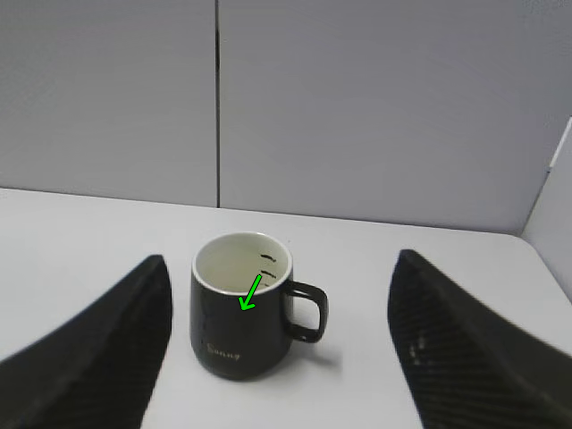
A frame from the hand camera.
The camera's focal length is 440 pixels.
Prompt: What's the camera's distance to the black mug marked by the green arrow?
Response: 31.8 centimetres

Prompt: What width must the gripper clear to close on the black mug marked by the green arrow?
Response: 9.7 centimetres

